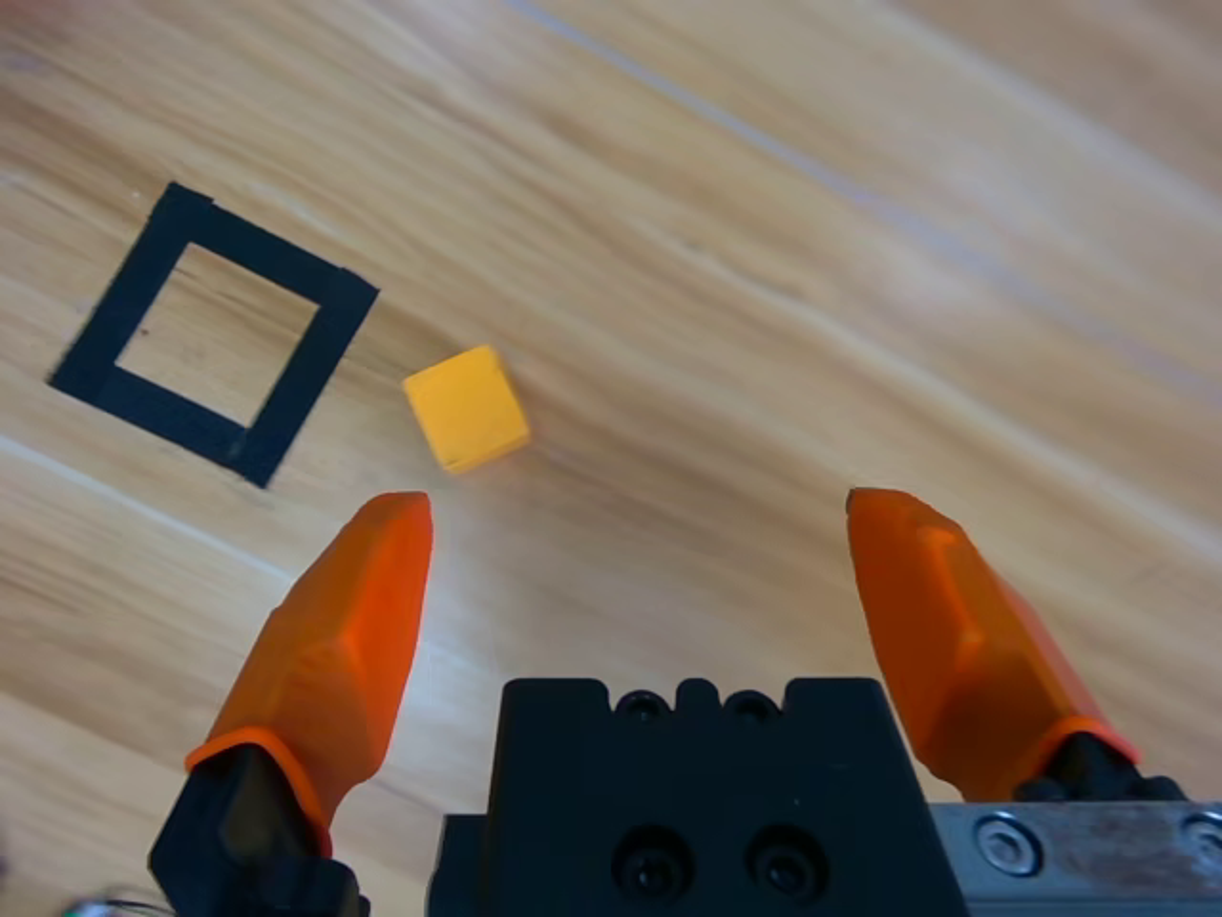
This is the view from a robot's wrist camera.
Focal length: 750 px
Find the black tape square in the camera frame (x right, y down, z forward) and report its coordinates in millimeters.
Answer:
-188, -113, 327
